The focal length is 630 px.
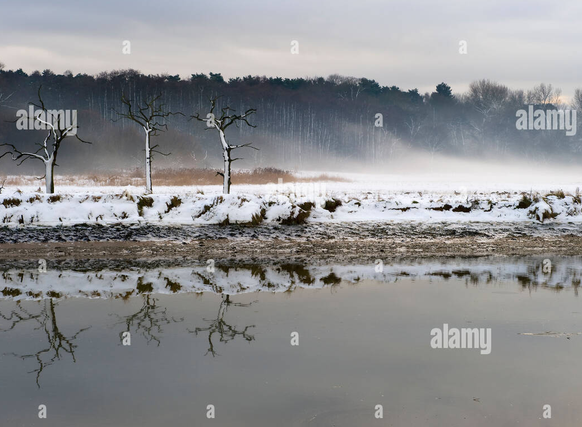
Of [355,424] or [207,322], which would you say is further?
[207,322]

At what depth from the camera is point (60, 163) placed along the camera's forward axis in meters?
78.8

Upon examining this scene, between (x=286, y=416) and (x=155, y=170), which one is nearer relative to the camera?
(x=286, y=416)

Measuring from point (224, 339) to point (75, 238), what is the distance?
11.3 m

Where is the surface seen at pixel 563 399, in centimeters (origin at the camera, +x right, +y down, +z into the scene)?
(258, 176, 590)

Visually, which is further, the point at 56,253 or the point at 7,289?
the point at 56,253

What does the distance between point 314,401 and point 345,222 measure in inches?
587

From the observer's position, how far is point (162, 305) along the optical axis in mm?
9860

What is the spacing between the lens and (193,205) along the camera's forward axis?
69.0ft

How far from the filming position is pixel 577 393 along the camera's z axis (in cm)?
605

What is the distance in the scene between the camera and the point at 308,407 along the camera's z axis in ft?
18.8

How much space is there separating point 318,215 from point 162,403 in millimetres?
15515

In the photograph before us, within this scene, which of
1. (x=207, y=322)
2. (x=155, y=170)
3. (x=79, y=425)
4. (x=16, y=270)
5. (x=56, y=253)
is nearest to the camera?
(x=79, y=425)

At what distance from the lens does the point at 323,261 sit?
1487 cm

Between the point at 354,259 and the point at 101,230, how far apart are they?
8.11m

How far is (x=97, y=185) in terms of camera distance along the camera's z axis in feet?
131

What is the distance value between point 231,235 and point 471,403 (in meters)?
13.5

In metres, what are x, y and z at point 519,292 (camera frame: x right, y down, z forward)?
(4.01, 1.39, 10.97)

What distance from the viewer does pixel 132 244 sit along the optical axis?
1721cm

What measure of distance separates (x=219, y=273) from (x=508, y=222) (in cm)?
1195

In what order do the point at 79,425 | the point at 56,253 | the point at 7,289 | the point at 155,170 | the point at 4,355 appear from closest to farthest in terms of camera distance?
the point at 79,425
the point at 4,355
the point at 7,289
the point at 56,253
the point at 155,170

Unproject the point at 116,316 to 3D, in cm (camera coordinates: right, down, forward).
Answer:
(-254, 149, 912)

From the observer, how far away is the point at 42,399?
5883mm
